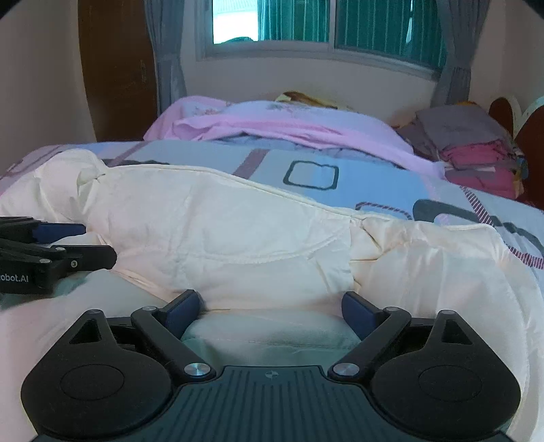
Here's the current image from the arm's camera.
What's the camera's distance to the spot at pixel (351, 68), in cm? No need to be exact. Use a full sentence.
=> Along the camera's viewing axis, the spot at pixel (351, 68) is 125 centimetres out.
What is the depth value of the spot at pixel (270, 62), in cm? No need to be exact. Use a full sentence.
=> The camera is separated from the spot at pixel (270, 62) by 132 centimetres.
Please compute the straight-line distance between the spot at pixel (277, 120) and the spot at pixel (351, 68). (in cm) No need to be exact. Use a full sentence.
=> The distance separating the spot at pixel (277, 120) and the spot at pixel (351, 68) is roughly 117 centimetres.
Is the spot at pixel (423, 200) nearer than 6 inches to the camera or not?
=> no
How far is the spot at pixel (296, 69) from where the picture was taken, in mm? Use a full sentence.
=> The spot at pixel (296, 69) has a depth from the camera of 1322 millimetres.
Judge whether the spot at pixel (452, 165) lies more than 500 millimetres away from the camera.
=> yes
